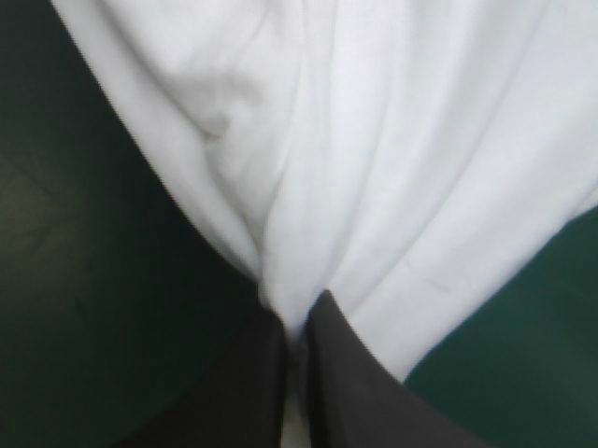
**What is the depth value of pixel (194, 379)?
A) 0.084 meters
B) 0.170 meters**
B

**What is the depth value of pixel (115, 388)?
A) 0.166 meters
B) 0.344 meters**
A

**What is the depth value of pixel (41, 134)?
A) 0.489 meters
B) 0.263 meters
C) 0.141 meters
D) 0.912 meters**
C

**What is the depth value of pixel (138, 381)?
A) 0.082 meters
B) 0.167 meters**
B

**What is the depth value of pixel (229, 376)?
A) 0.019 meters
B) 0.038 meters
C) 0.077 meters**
C

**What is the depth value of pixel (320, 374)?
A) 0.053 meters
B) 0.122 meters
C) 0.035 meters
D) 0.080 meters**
D

